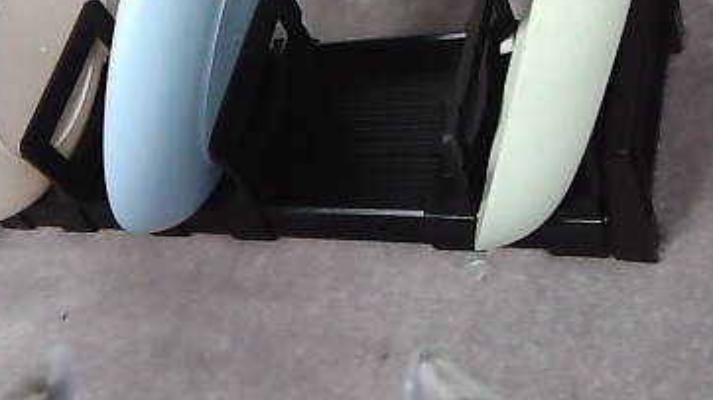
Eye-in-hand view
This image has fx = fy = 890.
Compared with the jaws, the rack located at <387, 133> is off to the right.
The range from the camera to the rack located at <387, 133> is 45.0cm.
